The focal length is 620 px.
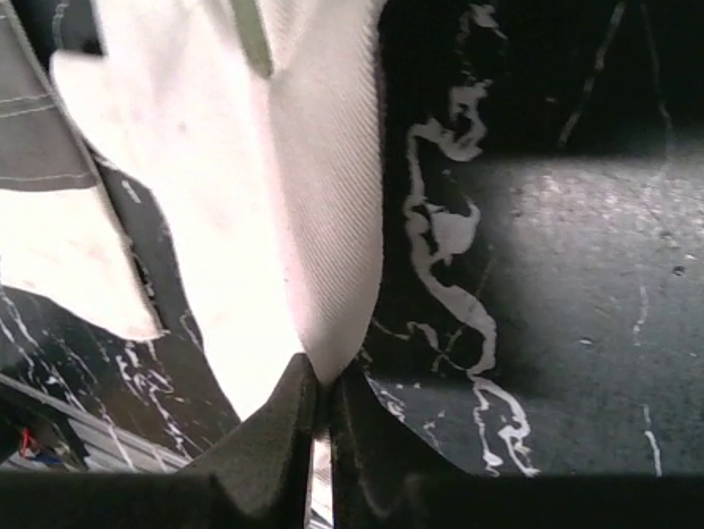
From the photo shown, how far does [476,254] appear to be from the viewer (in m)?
0.179

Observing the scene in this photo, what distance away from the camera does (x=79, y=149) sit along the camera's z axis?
9.89 inches

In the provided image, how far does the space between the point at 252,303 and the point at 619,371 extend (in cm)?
12.2

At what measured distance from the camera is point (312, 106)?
0.109 metres

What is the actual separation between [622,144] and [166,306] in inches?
8.62

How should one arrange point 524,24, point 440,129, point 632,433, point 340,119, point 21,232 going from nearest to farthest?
point 340,119, point 524,24, point 440,129, point 632,433, point 21,232

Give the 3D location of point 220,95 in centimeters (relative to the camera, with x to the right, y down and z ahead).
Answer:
(-3.7, -4.7, 17.4)

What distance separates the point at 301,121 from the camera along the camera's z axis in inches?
4.34

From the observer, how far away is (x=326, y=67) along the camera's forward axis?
0.350ft

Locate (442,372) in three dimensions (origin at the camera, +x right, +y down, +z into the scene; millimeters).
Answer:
(31, 38, 216)

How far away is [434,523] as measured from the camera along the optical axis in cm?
3.1

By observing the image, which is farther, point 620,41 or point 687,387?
point 687,387

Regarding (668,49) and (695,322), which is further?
(695,322)

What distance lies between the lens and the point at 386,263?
0.200 m

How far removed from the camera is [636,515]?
0.104 ft

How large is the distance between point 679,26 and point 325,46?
0.071 meters

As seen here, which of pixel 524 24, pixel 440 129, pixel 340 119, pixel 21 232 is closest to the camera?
pixel 340 119

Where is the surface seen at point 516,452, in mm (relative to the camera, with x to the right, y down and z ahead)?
(58, 67, 219)

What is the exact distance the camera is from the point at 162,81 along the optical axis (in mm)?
187

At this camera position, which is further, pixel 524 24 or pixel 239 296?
pixel 239 296

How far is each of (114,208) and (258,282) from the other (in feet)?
0.309

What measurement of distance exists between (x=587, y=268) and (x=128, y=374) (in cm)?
28.9

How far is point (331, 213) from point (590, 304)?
89 millimetres
